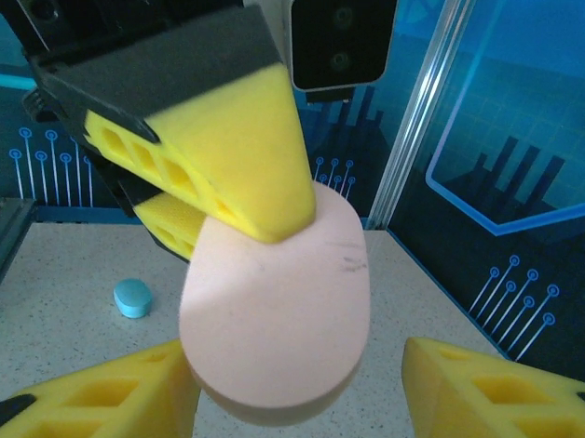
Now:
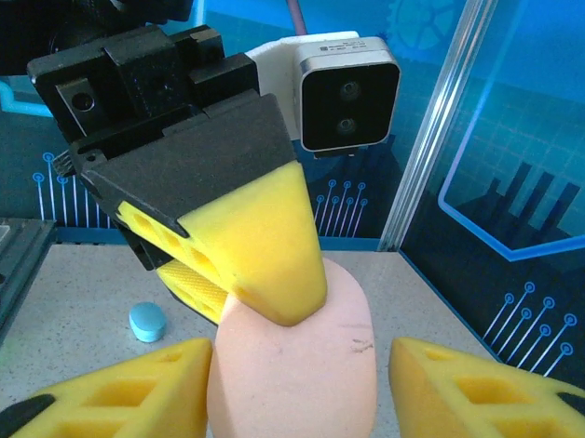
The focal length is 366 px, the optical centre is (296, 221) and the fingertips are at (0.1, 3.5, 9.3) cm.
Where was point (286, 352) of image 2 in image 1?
[269, 269]
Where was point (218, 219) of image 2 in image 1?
[192, 120]
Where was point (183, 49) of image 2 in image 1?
out of view
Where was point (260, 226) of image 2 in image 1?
[239, 130]
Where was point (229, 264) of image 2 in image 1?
[205, 171]
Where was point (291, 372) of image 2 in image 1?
[274, 289]
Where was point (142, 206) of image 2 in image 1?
[107, 111]
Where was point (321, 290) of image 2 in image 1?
[309, 203]
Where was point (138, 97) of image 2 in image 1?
[106, 6]
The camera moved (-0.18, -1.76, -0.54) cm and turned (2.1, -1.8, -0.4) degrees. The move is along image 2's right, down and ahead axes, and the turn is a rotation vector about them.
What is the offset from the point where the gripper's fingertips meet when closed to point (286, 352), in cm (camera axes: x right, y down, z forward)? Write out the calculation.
Same point in image 1: (269, 269)
Lens distortion: small
With the camera's turn undone = (269, 269) rotated by (-2.1, 1.8, 0.4) degrees = (280, 282)
Disparity in y = 282 − 352 = -70 px
Pixels from centre = 282 − 221 = 61 px
Depth = (focal length × move down − pixels from centre × move ahead) / disparity = (366 × (-1.76) − 61 × (-0.54)) / (-70) = (-644.16 − (-32.94)) / (-70) = -611.22 / (-70) = 8.7 cm
Right of the camera = (x − centre x) × depth / focal length = (286 − 296) × 8.7 / 366 = -0.2 cm
Down from the camera = (y − centre y) × depth / focal length = (352 − 221) × 8.7 / 366 = 3.1 cm
From the fingertips = (right, down, depth) − fingertips = (-0.2, 3.1, 8.7) − (0.1, 3.5, 9.3) = (-0.3, -0.4, -0.6) cm
Is that point where the fingertips would close? yes
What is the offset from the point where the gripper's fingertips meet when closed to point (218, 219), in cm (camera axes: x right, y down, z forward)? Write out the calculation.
Same point in image 1: (192, 120)
Lens distortion: small
With the camera's turn undone = (192, 120) rotated by (-2.1, 1.8, 0.4) degrees = (206, 134)
Disparity in y = 134 − 219 = -85 px
Pixels from centre = 134 − 221 = -87 px
Depth = (focal length × move down − pixels from centre × move ahead) / disparity = (366 × (-1.76) − (-87) × (-0.54)) / (-85) = (-644.16 − 46.98) / (-85) = -691.14 / (-85) = 8.1 cm
Right of the camera = (x − centre x) × depth / focal length = (218 − 296) × 8.1 / 366 = -1.7 cm
Down from the camera = (y − centre y) × depth / focal length = (219 − 221) × 8.1 / 366 = 0.0 cm
From the fingertips = (right, down, depth) − fingertips = (-1.7, 0.0, 8.1) − (0.1, 3.5, 9.3) = (-1.8, -3.5, -1.2) cm
Is that point where the fingertips would close? no
